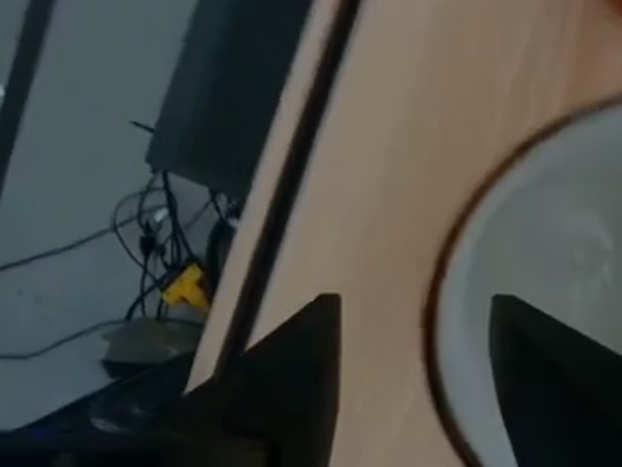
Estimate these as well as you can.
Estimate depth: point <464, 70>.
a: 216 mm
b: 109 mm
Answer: a
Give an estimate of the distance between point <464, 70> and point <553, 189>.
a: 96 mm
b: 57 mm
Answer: b
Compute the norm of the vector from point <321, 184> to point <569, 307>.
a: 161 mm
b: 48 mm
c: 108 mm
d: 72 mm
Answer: c
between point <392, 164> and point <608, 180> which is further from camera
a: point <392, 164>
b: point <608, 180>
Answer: a
